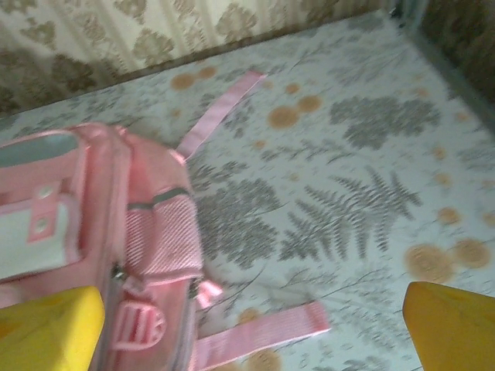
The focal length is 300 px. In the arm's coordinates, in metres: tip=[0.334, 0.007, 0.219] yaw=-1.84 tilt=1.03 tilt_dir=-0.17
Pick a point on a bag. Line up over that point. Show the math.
Bag: pixel (98, 208)
Spot straight below the gripper: (293, 352)
Gap right in the picture ≈ -0.160 m
Gap up in the picture ≈ 0.115 m
Picture right, in the arm's axes = (cos(yaw), sin(yaw)) = (cos(-1.84), sin(-1.84)) = (-0.266, -0.964)
Picture up, in the arm's axes = (-sin(yaw), cos(yaw)) = (0.964, -0.266)
Move = gap right * picture right + gap up * picture up = -0.160 * (-0.266, -0.964) + 0.115 * (0.964, -0.266) = (0.153, 0.124) m
Goal = tip + move = (0.334, 0.007) + (0.153, 0.124) = (0.487, 0.131) m
Length of the move = sqrt(0.153^2 + 0.124^2) = 0.197 m
Lined up before moving (within 0.02 m)? 0.197 >= 0.02, so no
